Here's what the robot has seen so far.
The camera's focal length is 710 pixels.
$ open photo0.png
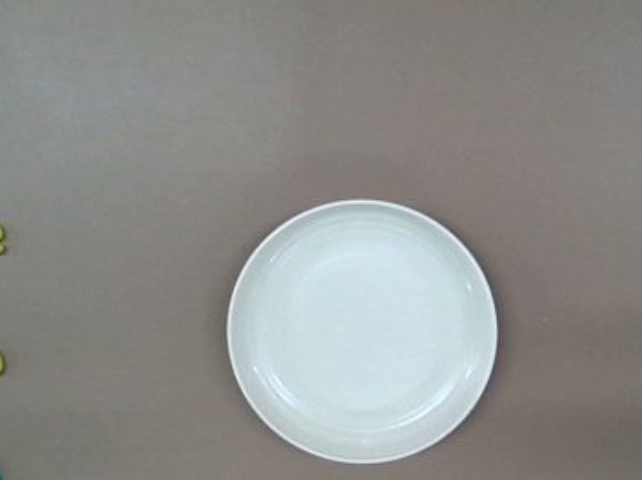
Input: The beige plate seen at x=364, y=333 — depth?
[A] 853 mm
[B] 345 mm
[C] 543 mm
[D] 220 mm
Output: C
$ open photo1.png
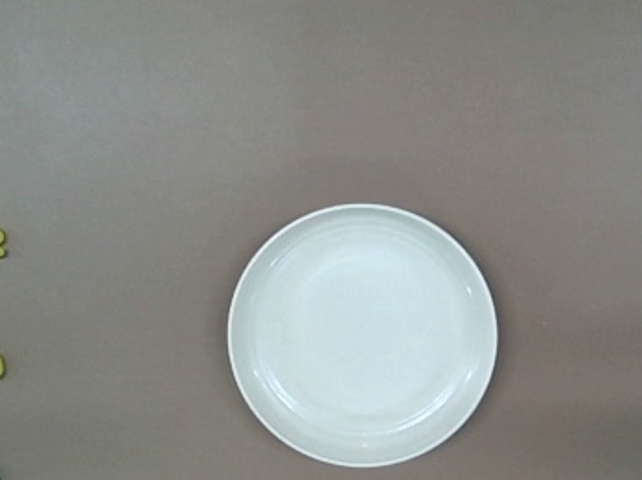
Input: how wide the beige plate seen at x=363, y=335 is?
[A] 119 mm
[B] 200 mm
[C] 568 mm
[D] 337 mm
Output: B
